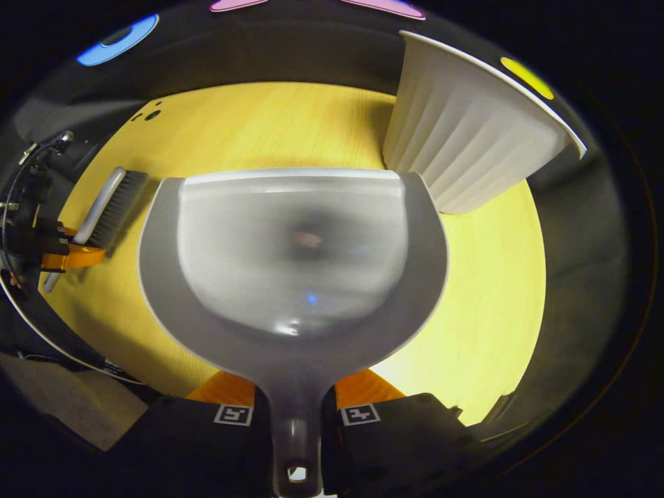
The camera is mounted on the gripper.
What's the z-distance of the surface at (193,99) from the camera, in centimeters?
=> about 34.9 centimeters
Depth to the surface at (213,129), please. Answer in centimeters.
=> about 31.3 centimeters
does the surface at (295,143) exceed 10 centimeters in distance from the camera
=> yes
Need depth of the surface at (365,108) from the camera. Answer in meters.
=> about 0.366 meters
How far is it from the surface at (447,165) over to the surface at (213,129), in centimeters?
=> about 38.8 centimeters
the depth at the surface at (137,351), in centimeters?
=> about 17.7 centimeters
